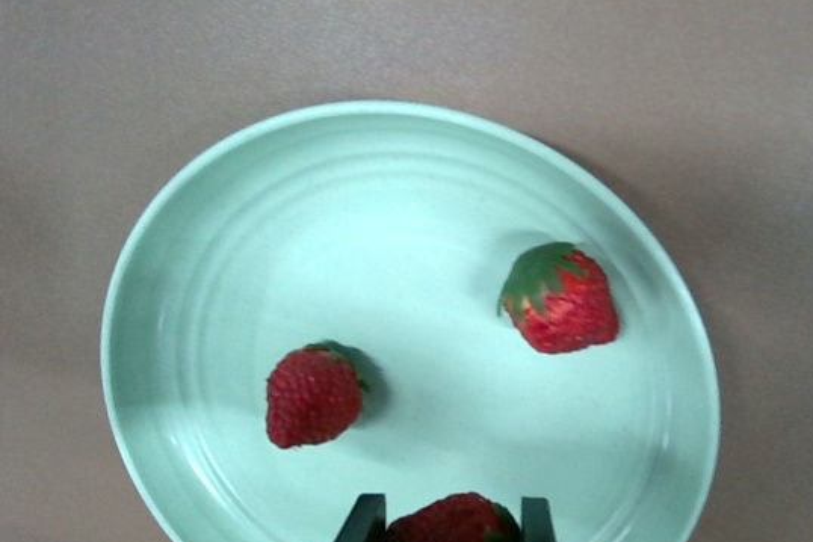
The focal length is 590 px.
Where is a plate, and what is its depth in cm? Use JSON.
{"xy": [367, 225], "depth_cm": 18.7}
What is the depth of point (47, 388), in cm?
23.0
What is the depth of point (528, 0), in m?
0.16
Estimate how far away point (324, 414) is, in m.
0.18
